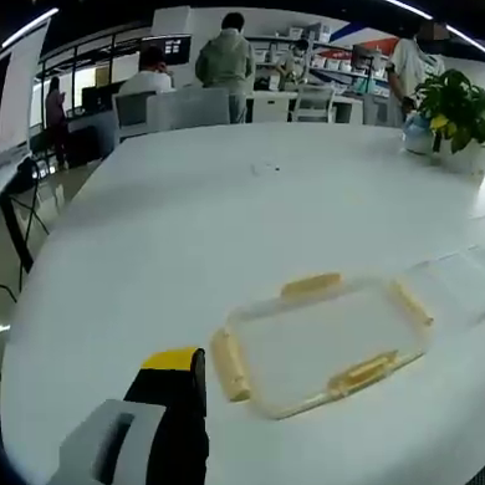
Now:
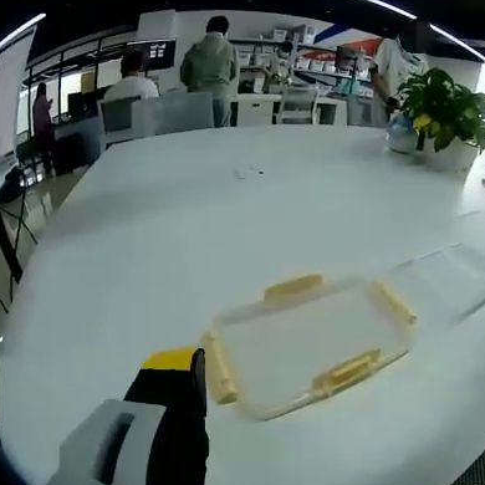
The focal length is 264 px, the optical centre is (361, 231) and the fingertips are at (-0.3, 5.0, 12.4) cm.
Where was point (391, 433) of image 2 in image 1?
[404, 435]
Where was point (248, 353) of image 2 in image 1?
[263, 350]
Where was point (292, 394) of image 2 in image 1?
[306, 394]
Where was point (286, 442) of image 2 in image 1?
[297, 441]
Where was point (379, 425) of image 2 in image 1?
[393, 427]
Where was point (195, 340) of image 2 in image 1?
[209, 336]
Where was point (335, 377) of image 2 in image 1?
[351, 377]
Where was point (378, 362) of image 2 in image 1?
[395, 363]
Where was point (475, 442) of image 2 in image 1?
out of view
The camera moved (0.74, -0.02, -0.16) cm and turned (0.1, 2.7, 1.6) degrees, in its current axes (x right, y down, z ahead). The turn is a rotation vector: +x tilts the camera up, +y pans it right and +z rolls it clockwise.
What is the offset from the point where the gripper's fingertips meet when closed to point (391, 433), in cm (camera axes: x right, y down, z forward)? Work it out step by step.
Same point in image 1: (404, 435)
Lens distortion: too large to triangulate
Estimated depth ≈ 15.7 cm
Right of the camera ≈ 2.3 cm
Down from the camera ≈ 15.4 cm
Offset = (right, down, depth) − fingertips = (2.3, 15.4, 15.7) − (-0.3, 5.0, 12.4) = (2.6, 10.4, 3.3) cm
If I closed now, would that point be between the fingertips? no
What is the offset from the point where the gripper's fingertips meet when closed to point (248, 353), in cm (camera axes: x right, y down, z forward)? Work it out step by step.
Same point in image 1: (263, 350)
Lens distortion: too large to triangulate
Estimated depth ≈ 19.6 cm
Right of the camera ≈ -9.8 cm
Down from the camera ≈ 10.6 cm
Offset = (right, down, depth) − fingertips = (-9.8, 10.6, 19.6) − (-0.3, 5.0, 12.4) = (-9.5, 5.6, 7.2) cm
If I closed now, would that point be between the fingertips? no
